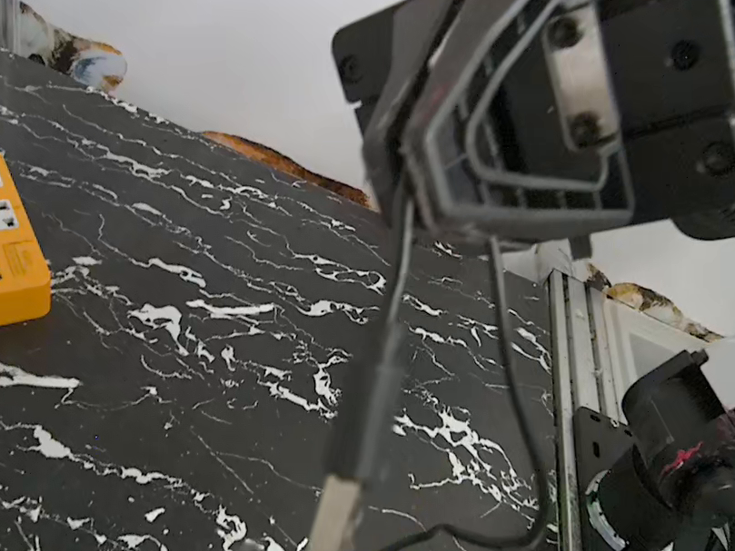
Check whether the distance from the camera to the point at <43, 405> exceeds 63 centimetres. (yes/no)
no
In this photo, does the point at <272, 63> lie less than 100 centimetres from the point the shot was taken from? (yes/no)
yes
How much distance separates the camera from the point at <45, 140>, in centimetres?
60.0
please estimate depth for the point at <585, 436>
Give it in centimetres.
54.0
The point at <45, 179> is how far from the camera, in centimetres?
56.2
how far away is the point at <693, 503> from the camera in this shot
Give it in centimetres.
40.2
